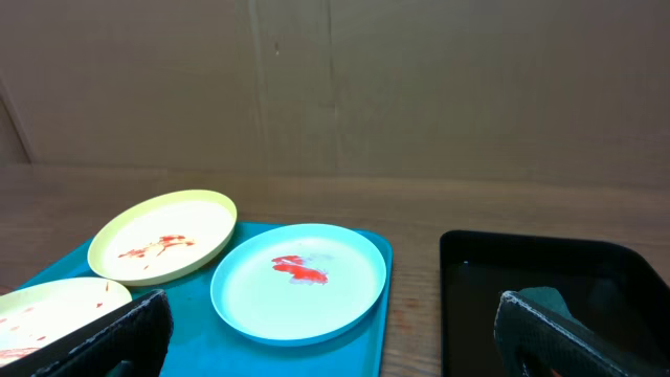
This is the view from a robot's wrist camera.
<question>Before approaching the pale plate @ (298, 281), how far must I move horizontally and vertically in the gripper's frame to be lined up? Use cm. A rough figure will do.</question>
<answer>It's 4 cm left and 18 cm down.</answer>
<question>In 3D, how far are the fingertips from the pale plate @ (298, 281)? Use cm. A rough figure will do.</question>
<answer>I estimate 29 cm.</answer>
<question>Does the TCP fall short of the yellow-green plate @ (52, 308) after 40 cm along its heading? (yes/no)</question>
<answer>No</answer>
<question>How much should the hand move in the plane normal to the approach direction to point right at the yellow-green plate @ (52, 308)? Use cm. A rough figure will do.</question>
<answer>You'd move 30 cm left and 20 cm down.</answer>
